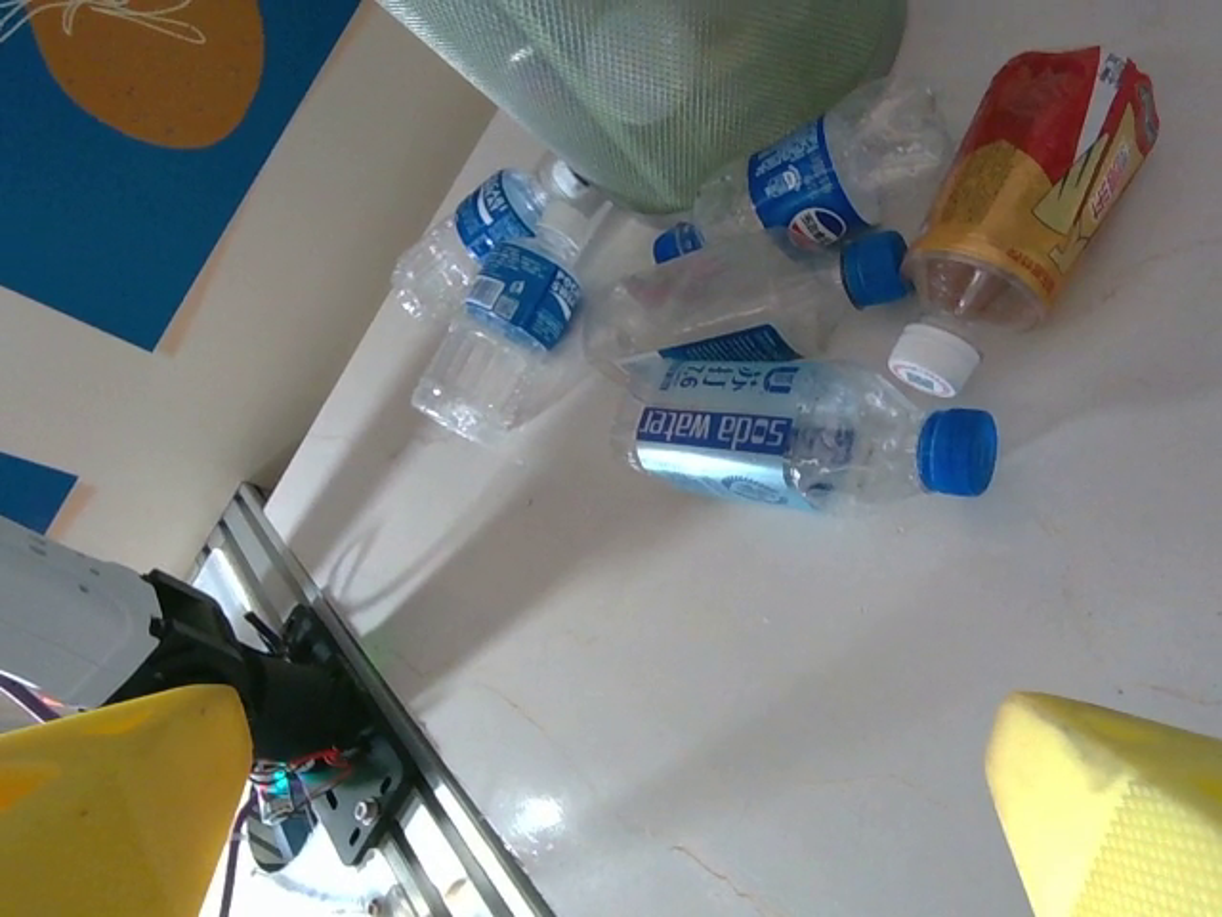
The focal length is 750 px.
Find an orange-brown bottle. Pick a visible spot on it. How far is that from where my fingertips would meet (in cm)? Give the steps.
Where the fingertips would meet: pixel (618, 726), depth ≈ 9.4 cm
Orange-brown bottle: pixel (1032, 182), depth ≈ 27.0 cm
Ahead = object depth - fingertip depth = 27.0 - 9.4 = 17.6 cm
Right of the fingertips ≈ 15.3 cm
Down from the fingertips ≈ -13.4 cm
Straight-line distance = √(ahead² + right² + down²) = √(17.6² + 15.3² + (-13.4)²) = 26.9 cm
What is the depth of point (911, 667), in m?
0.286
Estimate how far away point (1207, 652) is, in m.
0.234
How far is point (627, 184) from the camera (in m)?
0.430
